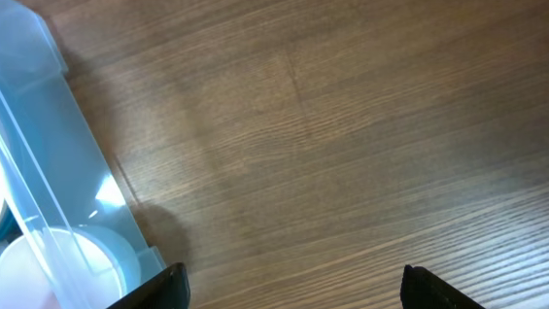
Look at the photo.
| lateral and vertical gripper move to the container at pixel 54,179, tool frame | 7.9 in to the left; 1.8 in down. |
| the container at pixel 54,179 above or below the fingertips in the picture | Above. |
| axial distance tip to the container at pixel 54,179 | 5.9 in. |
